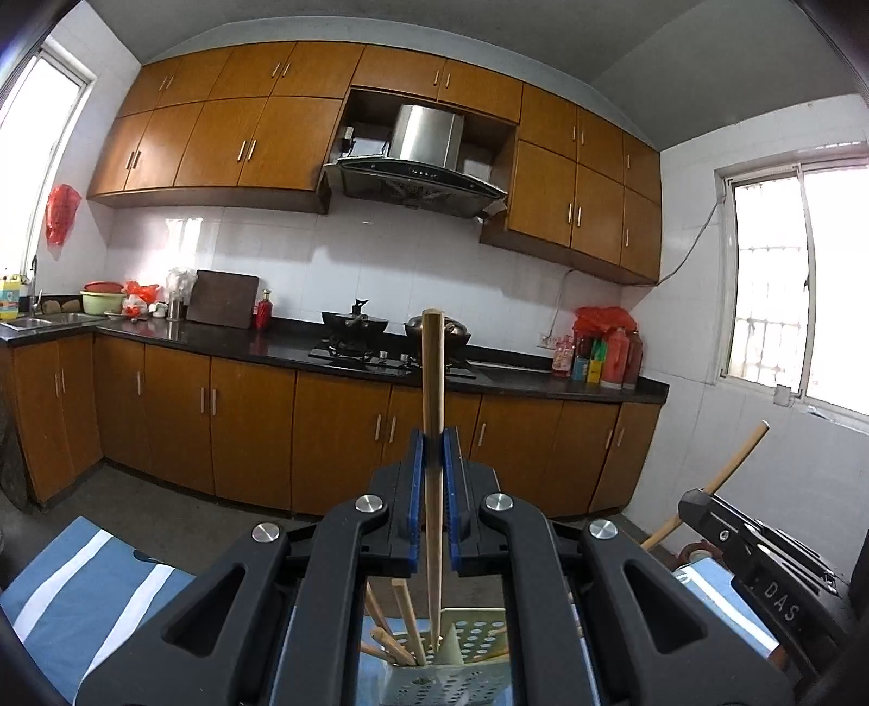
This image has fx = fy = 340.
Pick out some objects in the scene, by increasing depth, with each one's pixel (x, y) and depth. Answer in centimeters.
- wooden cabinet: [177, 383]; 112.7 cm
- wooden cabinet: [220, 142]; 118.2 cm
- wooden cabinet: [251, 405]; 121.4 cm
- wooden cabinet: [288, 149]; 127.2 cm
- wooden cabinet: [339, 426]; 130.2 cm
- wooden cabinet: [411, 73]; 131.9 cm
- stainless steel range hood: [417, 170]; 133.8 cm
- wooden cabinet: [473, 87]; 139.3 cm
- wooden cabinet: [515, 437]; 146.9 cm
- wooden cabinet: [584, 432]; 155.0 cm
- dark cutting board: [219, 298]; 158.1 cm
- wooden cabinet: [630, 443]; 163.3 cm

